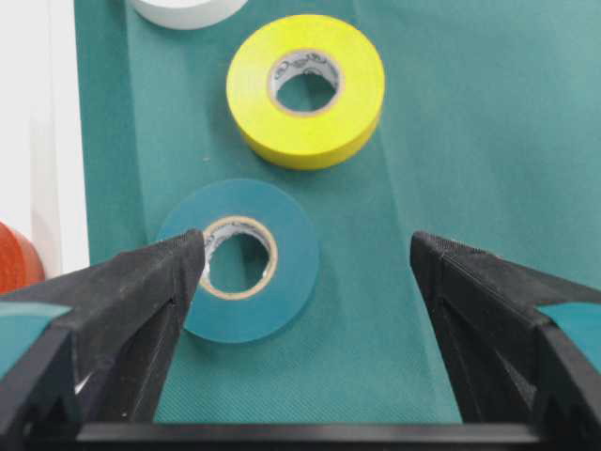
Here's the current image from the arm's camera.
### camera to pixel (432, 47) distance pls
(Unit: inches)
approximately 11.9 in

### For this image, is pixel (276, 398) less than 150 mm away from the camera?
no

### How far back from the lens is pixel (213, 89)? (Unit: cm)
approximately 30.4 cm

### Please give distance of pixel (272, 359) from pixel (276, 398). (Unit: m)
approximately 0.017 m

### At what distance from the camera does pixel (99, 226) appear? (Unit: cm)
approximately 28.4 cm

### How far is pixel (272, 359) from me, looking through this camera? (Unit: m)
approximately 0.260 m

